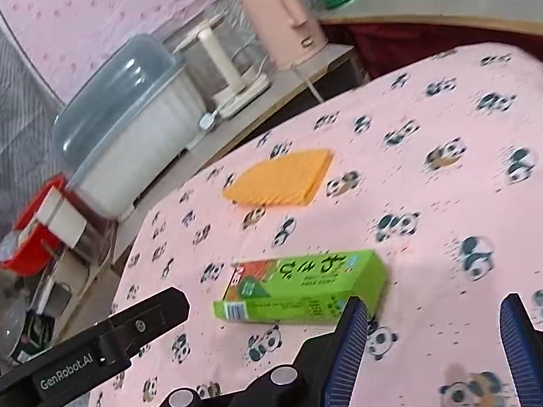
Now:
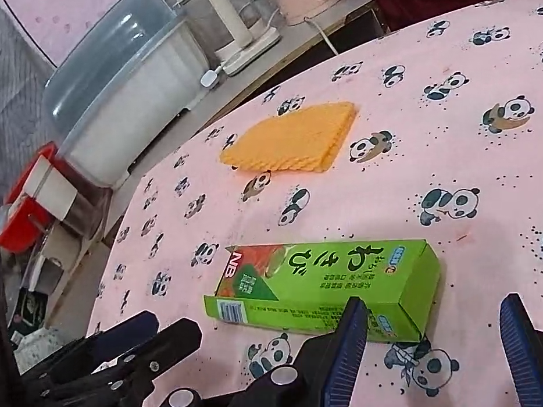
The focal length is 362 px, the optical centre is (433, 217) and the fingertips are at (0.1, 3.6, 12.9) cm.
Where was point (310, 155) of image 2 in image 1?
[296, 192]
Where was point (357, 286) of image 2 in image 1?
[326, 282]
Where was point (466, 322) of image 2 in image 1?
[403, 307]
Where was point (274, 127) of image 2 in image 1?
[267, 168]
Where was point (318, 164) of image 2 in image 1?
[302, 199]
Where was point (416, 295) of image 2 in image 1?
[365, 286]
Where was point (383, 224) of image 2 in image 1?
[349, 241]
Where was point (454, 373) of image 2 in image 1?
[394, 343]
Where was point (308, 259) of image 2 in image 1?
[293, 267]
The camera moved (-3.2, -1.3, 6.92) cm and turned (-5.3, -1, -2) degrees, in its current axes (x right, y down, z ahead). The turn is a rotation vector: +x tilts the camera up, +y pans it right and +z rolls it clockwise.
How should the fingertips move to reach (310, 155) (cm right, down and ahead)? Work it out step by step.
Same point in image 1: (296, 192)
Lens distortion: small
Without the rotation = (296, 192) rotated by (5.3, 1, 2) degrees = (303, 154)
Shift in x = 303 - 310 = -7 px, too small to triangulate
Depth by eye ≈ 26.8 cm
Right of the camera ≈ -9.6 cm
Down from the camera ≈ -4.9 cm
From the fingertips = (right, down, depth) - fingertips = (-9.6, -4.9, 26.8) - (0.1, 3.6, 12.9) = (-9.7, -8.5, 13.9) cm
Between the fingers? no
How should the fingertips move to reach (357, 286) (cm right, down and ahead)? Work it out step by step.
Same point in image 1: (326, 282)
Lens distortion: small
Without the rotation = (326, 282) rotated by (5.3, 1, 2) degrees = (332, 244)
Shift in y = 244 - 286 = -42 px
Pixels from centre = 244 - 217 = 27 px
Depth = (focal length * move down - pixels from centre * move ahead) / shift = (362 * (-1.3) - 27 * 6.92) / (-42) = (-470.6 - 186.84) / (-42) = -657.44 / (-42) = 15.7 cm
Right of the camera = (x - centre x) * depth / focal length = (357 - 433) * 15.7 / 362 = -3.3 cm
Down from the camera = (y - centre y) * depth / focal length = (286 - 217) * 15.7 / 362 = 3.0 cm
From the fingertips = (right, down, depth) - fingertips = (-3.3, 3.0, 15.7) - (0.1, 3.6, 12.9) = (-3.4, -0.6, 2.8) cm
Between the fingers? no
